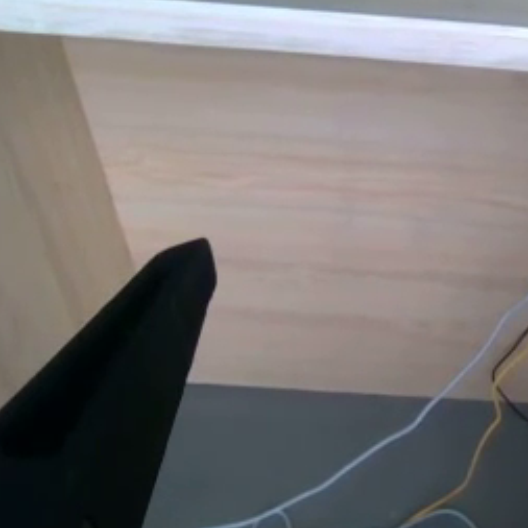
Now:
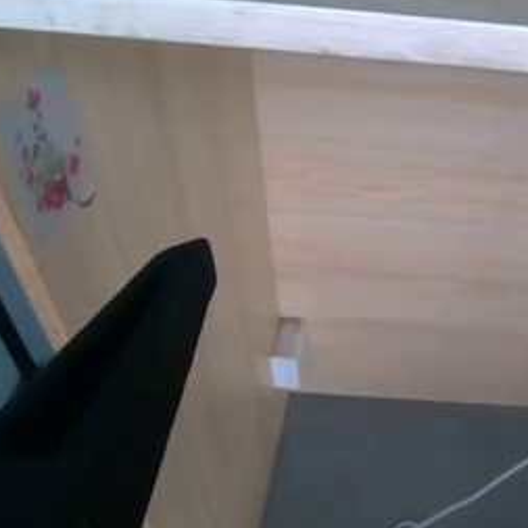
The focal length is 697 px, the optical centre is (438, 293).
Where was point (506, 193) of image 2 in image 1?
[341, 178]
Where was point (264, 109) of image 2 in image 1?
[86, 95]
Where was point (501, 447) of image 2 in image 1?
[379, 436]
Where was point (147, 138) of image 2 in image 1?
out of view
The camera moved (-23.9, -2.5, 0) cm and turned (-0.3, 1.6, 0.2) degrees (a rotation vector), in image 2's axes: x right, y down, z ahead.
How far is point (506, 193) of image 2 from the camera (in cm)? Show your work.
In image 1: (341, 178)
Lens distortion: small
Corrected for the turn = (341, 178) rotated by (0.3, -1.6, -0.2) degrees = (321, 174)
Shift in x = 321 − 506 = -185 px
Pixels from centre = 321 − 438 = -117 px
Depth = (focal length × move right − pixels from centre × move ahead) / shift = (697 × (-23.9) − (-117) × 0) / (-185) = (-16658.3 − 0) / (-185) = -16658.3 / (-185) = 90.0 cm
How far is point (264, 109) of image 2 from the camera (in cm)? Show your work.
In image 1: (86, 95)
Lens distortion: small
Corrected for the turn = (86, 95) rotated by (0.3, -1.6, -0.2) degrees = (60, 89)
Shift in x = 60 − 264 = -204 px
Pixels from centre = 60 − 438 = -378 px
Depth = (focal length × move right − pixels from centre × move ahead) / shift = (697 × (-23.9) − (-378) × 0) / (-204) = (-16658.3 − 0) / (-204) = -16658.3 / (-204) = 81.7 cm
